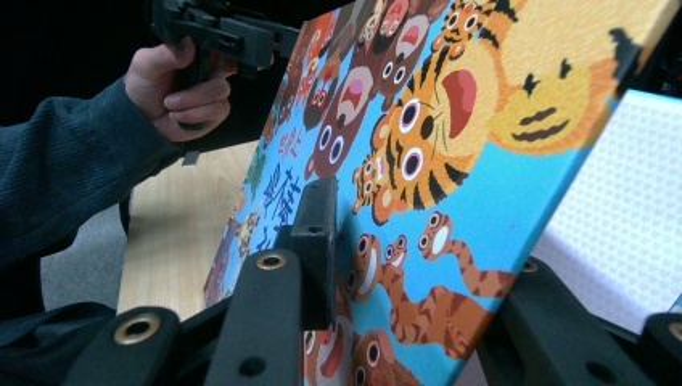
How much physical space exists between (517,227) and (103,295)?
149.2 cm

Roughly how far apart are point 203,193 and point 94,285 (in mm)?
1103

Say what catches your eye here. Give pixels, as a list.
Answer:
- cover (451,161)
- white dotted sheet (628,200)

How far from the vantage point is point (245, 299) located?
2.34 inches

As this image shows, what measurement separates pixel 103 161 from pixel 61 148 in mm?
32

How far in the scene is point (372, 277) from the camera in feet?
0.277

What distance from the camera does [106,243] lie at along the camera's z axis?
1.446m

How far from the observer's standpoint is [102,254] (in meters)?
1.391

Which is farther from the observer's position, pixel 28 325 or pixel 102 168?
pixel 28 325

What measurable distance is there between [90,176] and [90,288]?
1197 millimetres

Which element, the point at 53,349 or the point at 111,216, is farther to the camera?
the point at 111,216

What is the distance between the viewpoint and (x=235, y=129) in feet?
2.177

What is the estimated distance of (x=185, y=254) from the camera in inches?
14.90

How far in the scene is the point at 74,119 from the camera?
30.5 centimetres

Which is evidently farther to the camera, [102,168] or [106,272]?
[106,272]

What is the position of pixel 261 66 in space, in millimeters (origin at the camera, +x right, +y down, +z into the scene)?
(-53, -84, 233)

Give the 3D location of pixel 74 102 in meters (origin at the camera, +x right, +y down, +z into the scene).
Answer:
(-0.242, -0.083, 0.316)

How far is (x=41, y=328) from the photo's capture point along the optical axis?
13.87 inches
